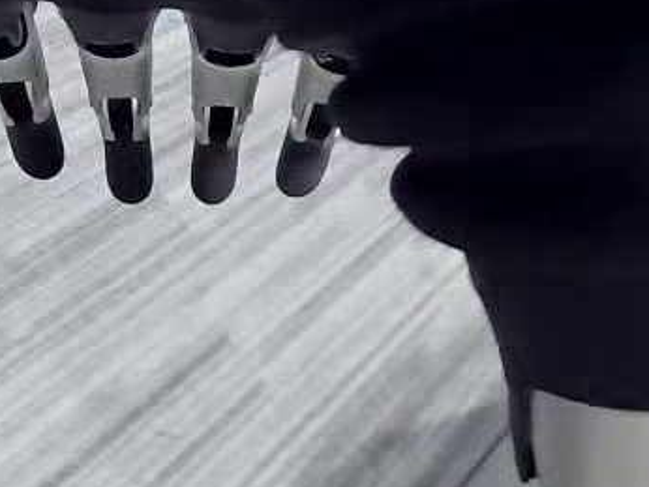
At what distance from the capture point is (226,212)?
2.246 ft

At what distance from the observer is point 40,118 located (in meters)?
0.14

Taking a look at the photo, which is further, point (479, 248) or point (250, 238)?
point (250, 238)

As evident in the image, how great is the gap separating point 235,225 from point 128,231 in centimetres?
13.1

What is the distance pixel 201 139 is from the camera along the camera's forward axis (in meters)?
0.16

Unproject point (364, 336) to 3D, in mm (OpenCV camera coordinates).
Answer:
(47, 116, 708)

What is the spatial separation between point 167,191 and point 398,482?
0.43m

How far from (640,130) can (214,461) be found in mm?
579

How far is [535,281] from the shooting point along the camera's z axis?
6.4cm

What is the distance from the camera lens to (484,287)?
0.07 metres

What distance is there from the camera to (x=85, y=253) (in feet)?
1.91

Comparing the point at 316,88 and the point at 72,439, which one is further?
the point at 72,439

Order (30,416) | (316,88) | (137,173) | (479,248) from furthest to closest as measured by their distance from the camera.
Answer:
(30,416) → (137,173) → (316,88) → (479,248)

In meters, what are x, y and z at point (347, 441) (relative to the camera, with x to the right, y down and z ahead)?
(0.025, 0.226, 0.643)

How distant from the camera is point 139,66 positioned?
137 millimetres

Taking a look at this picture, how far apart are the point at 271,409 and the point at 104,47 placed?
53.9 centimetres

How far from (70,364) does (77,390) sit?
27 millimetres

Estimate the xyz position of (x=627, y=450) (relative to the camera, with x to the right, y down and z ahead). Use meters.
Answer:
(0.036, 0.025, 0.074)

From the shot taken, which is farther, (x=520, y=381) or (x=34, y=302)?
(x=34, y=302)

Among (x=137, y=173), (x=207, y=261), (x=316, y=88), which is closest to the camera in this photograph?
(x=316, y=88)

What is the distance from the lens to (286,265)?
27.34 inches

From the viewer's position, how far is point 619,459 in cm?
7.5

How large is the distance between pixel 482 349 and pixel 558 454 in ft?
2.42
